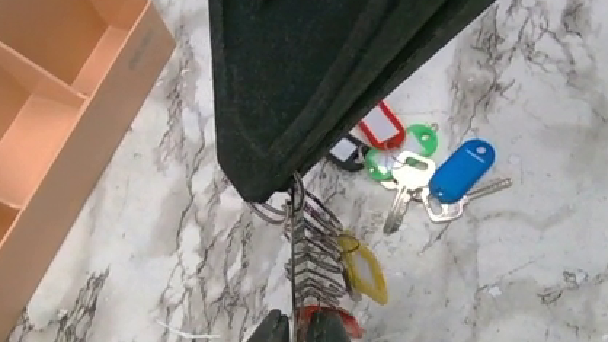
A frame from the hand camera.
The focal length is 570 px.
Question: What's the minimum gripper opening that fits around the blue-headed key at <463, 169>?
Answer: approx. 2.2 cm

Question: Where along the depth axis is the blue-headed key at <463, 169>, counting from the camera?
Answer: approx. 33.7 cm

